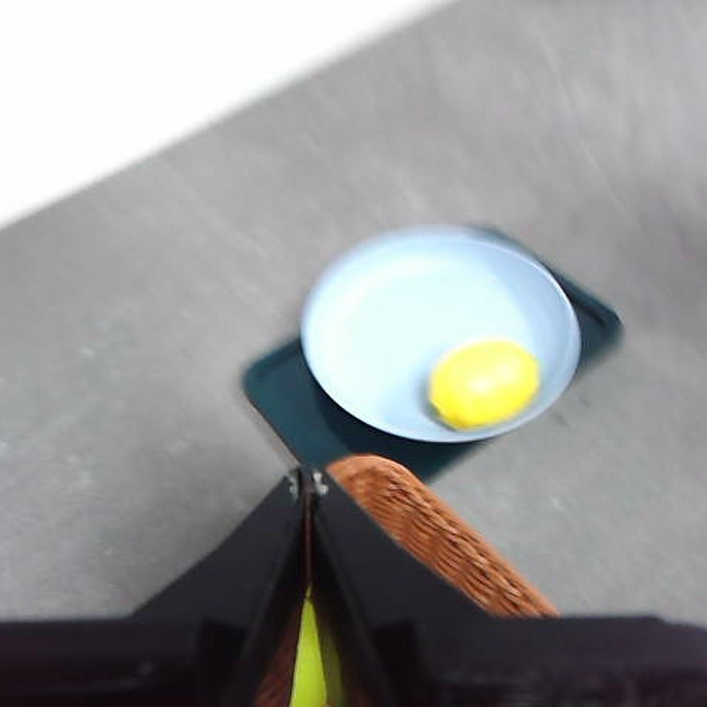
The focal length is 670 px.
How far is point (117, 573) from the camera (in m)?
0.452
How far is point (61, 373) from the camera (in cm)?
57.1
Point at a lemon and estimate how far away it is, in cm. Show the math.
Location: (483, 382)
Edges: (429, 397), (539, 369)
Span in the image = √((539 - 429)² + (397 - 369)²) = 114 px
Actual span ≈ 7.7 cm
Distance from the camera = focal length × actual span / span in the image = 670 × 7.7 / 114 = 45.3 cm
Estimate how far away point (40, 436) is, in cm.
53.3
